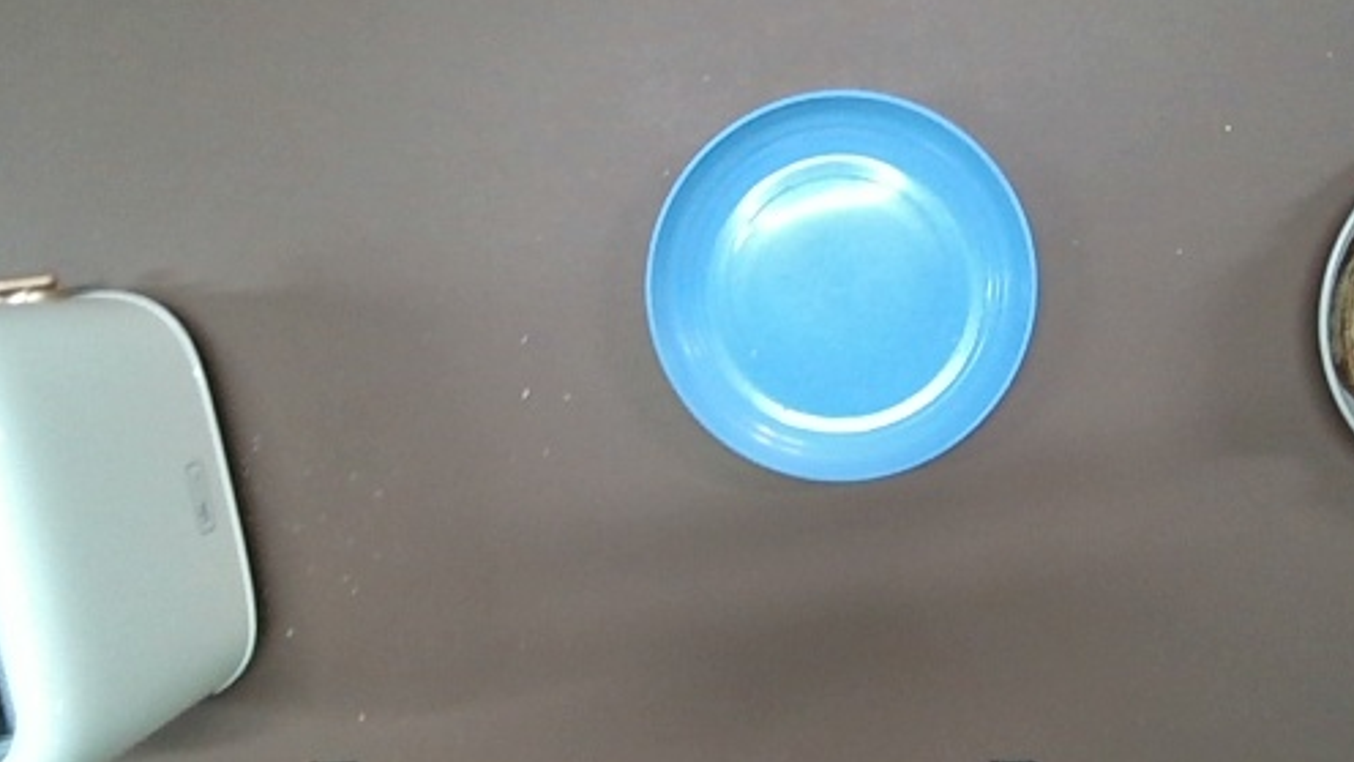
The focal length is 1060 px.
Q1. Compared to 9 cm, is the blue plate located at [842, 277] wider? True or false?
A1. True.

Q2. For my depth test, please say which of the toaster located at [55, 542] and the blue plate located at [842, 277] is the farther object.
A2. The blue plate.

